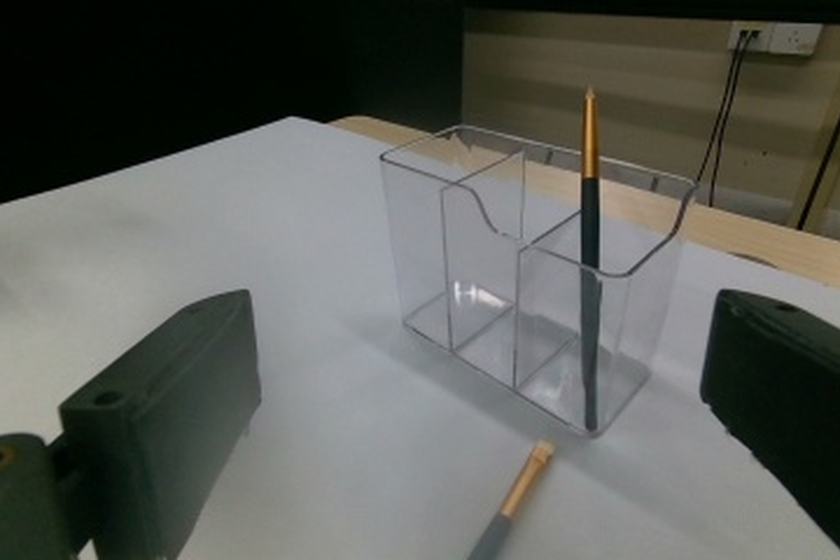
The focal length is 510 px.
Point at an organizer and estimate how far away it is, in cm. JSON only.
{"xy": [472, 292], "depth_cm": 23.0}
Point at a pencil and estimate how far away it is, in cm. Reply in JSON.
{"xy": [493, 535], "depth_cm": 18.2}
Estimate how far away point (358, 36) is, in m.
1.18
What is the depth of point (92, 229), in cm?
41.8
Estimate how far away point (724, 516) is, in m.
0.19
